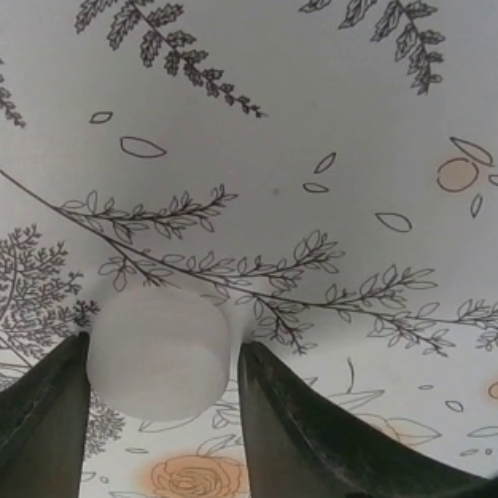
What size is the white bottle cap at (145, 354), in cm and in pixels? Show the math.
Actual size ≈ 3.1 cm
Edges: (89, 354), (228, 354)
Apparent size = 228 - 89 = 139 px
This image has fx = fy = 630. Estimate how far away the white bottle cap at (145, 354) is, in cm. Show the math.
Distance = focal length × actual size / apparent size = 630 × 3.1 / 139 = 14.1 cm
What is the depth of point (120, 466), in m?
0.183
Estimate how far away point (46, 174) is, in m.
0.121
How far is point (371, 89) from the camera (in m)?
0.107
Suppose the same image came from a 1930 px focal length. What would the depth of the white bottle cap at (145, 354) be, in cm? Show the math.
Distance = focal length × actual size / apparent size = 1930 × 3.1 / 139 = 43.0 cm
